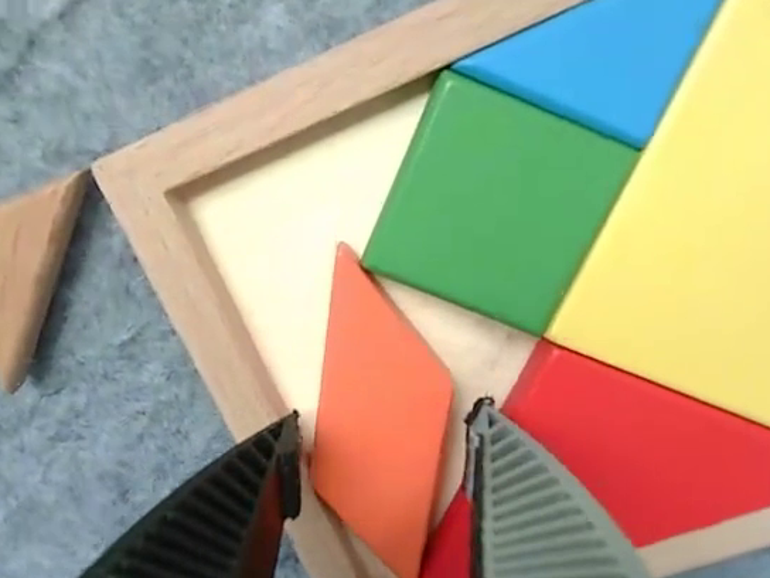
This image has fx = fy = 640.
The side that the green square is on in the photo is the right.
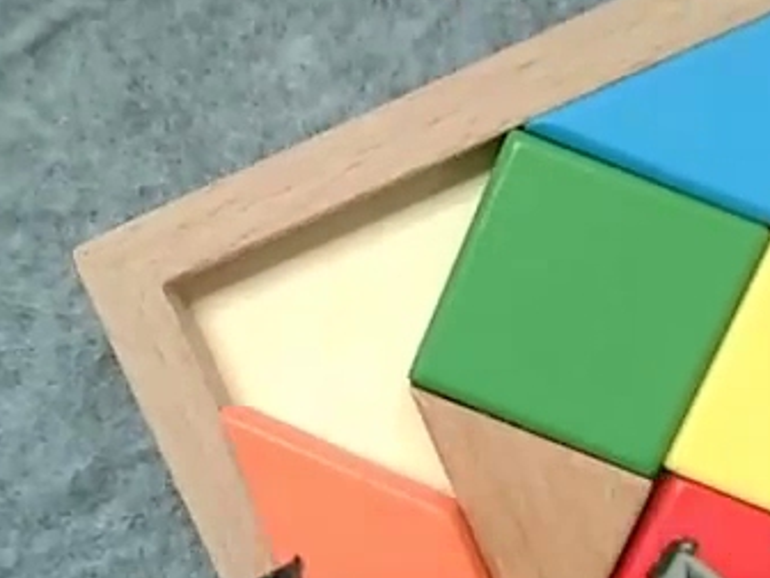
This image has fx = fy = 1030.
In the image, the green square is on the right.
